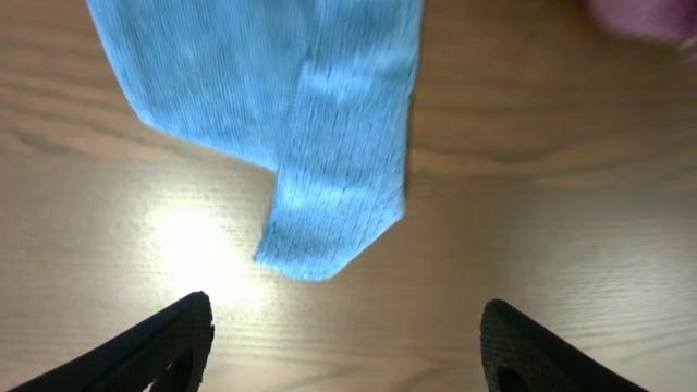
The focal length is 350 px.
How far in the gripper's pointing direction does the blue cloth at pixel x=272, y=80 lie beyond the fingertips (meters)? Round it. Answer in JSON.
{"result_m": 0.16}
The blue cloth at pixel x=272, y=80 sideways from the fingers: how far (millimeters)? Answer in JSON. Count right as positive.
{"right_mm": -47}
